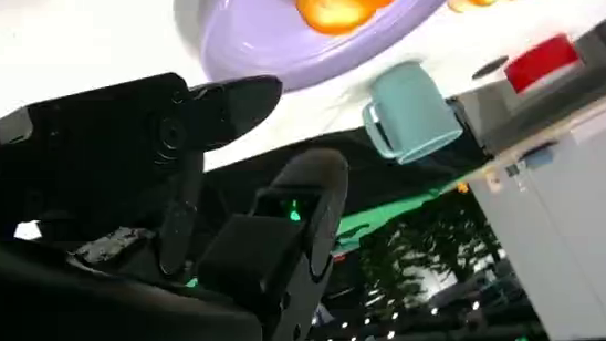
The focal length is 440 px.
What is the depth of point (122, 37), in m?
0.25
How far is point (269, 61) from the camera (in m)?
0.33
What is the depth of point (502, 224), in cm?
236.9
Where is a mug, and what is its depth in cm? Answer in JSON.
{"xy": [418, 123], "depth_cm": 47.0}
